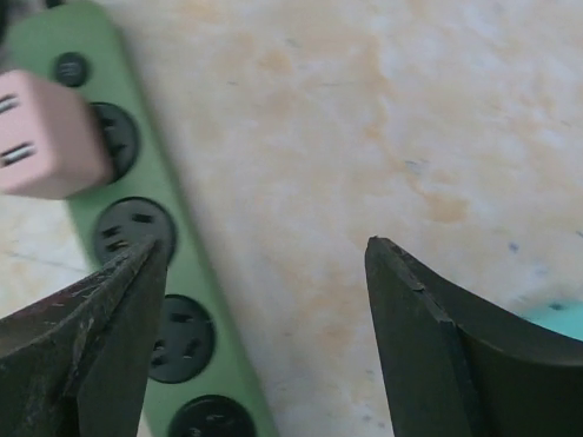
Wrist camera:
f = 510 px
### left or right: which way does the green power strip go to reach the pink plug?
left

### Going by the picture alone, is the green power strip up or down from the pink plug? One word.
down

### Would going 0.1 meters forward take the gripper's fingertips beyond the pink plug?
yep

